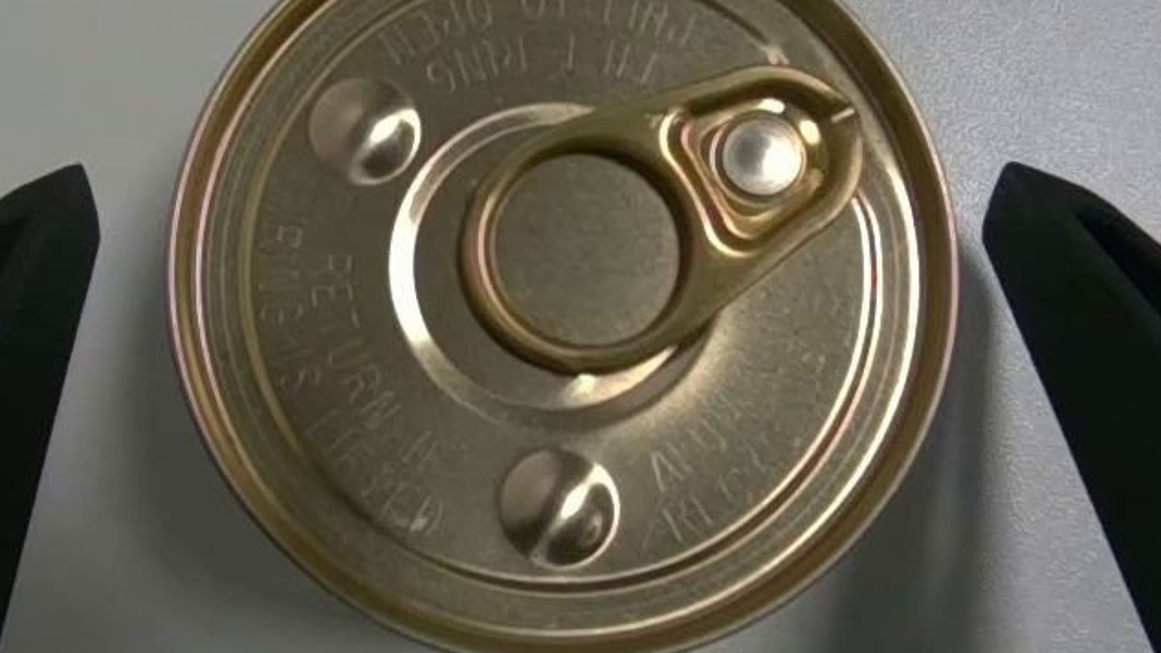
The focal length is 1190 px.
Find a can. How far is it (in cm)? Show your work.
Pixel: (560, 261)
Opposite edges: (286, 552), (837, 0)
Size in the image = √((837 − 286)² + (552 − 0)²) = 780 px
Real size ≈ 7.0 cm
Distance from the camera = focal length × real size / size in the image = 1190 × 7.0 / 780 = 10.7 cm
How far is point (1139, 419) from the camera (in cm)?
9.4
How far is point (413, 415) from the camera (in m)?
0.104
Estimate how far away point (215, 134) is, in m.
0.109
